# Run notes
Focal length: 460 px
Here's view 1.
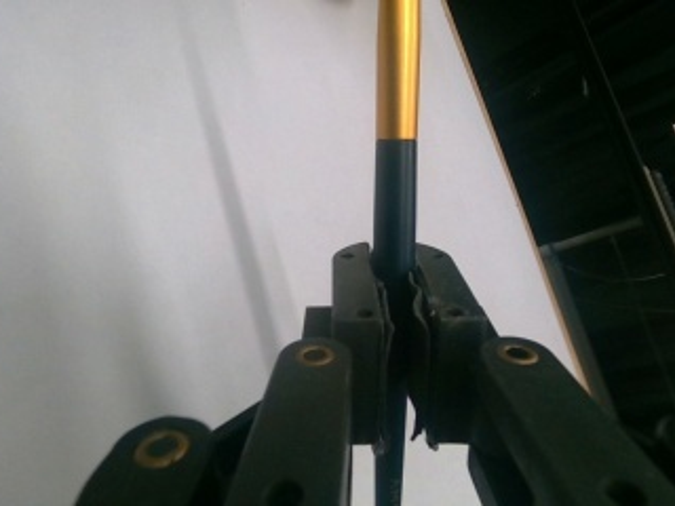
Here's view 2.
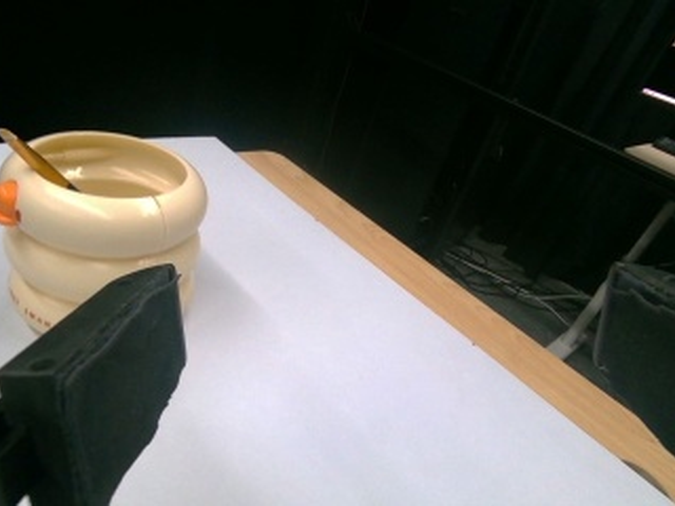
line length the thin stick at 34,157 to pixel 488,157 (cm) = 141.6
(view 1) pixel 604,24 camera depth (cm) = 130.6
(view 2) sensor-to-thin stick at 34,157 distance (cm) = 22.1
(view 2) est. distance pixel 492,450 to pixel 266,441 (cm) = 14.9
